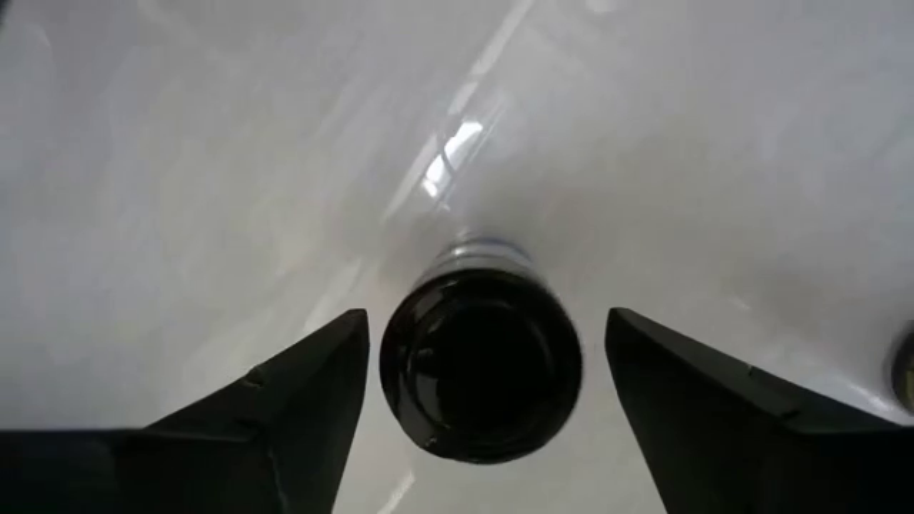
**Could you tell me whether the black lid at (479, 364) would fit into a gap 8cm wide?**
yes

